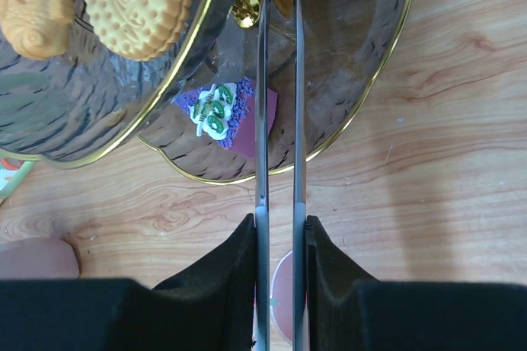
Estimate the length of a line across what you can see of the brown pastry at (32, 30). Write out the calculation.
Physical size ≈ 2.8 cm
Endpoints: (1, 30), (69, 30)
Size in the image = 69 − 1 = 68 px
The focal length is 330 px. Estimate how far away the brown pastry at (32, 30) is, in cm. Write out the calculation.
Distance from the camera = focal length × physical size / size in the image = 330 × 2.8 / 68 = 13.6 cm
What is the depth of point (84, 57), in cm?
15.2
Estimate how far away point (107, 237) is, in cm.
34.1
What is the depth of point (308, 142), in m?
0.21
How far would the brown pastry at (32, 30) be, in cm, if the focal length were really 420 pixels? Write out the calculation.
Distance from the camera = focal length × physical size / size in the image = 420 × 2.8 / 68 = 17.3 cm
